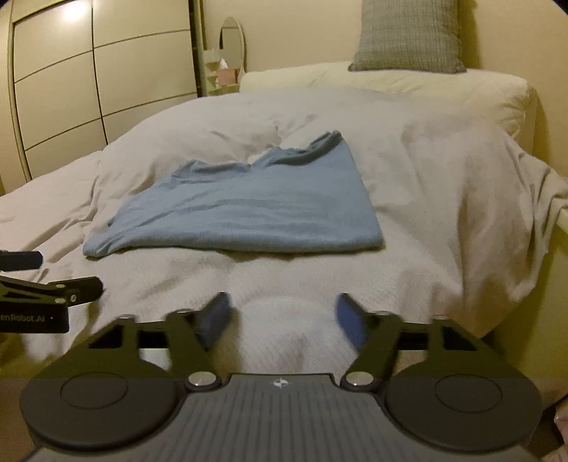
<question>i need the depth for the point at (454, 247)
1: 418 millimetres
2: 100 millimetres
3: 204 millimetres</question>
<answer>3</answer>
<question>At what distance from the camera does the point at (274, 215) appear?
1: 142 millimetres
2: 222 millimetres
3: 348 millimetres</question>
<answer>2</answer>
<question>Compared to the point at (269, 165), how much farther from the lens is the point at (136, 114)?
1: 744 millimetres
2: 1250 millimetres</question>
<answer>2</answer>
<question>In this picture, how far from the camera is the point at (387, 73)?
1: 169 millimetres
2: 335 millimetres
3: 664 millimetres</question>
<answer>3</answer>
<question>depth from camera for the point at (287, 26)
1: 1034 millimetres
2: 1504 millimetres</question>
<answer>1</answer>
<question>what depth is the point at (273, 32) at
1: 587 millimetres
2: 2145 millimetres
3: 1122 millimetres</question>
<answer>3</answer>
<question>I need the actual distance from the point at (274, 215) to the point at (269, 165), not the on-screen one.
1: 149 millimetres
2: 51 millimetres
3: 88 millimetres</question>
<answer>1</answer>
